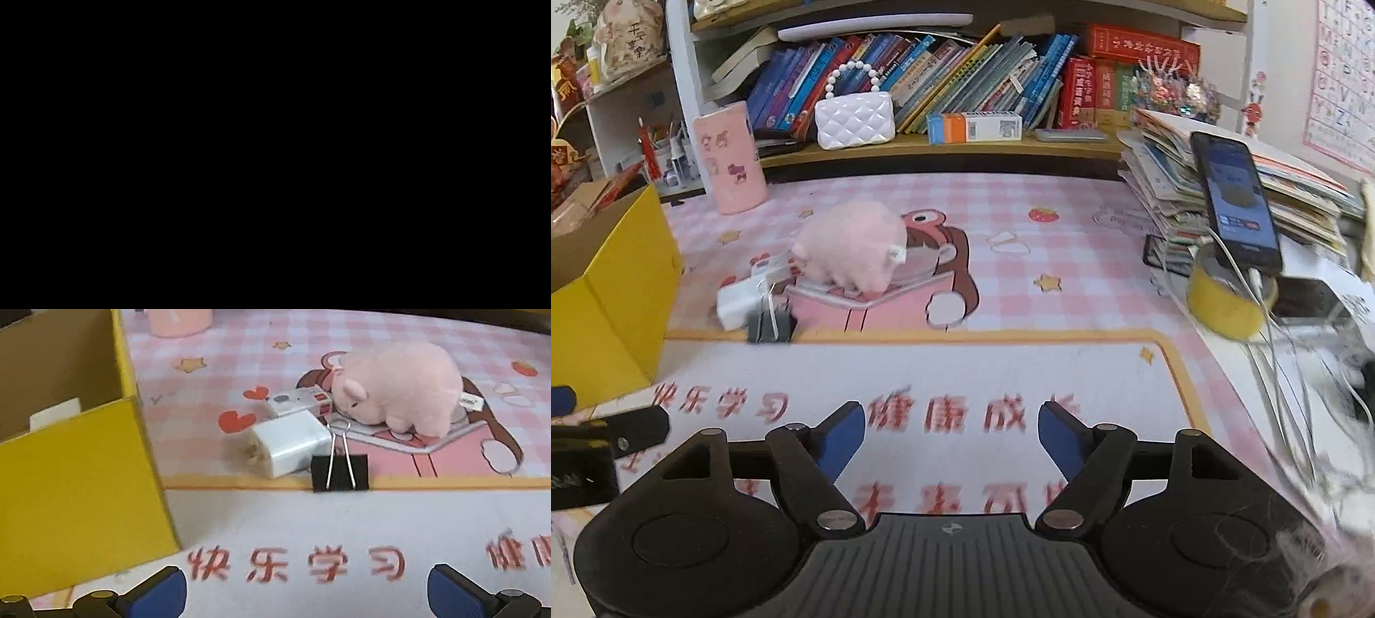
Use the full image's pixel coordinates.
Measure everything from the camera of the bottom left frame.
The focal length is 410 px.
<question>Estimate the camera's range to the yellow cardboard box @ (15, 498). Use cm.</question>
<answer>16.9 cm</answer>
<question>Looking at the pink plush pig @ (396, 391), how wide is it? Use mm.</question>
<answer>73 mm</answer>
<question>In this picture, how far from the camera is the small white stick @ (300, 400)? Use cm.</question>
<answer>35.4 cm</answer>
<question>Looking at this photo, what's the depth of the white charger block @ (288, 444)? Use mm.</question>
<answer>291 mm</answer>
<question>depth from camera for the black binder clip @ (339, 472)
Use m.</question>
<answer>0.293 m</answer>
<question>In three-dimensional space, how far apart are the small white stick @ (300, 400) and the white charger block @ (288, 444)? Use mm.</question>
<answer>75 mm</answer>
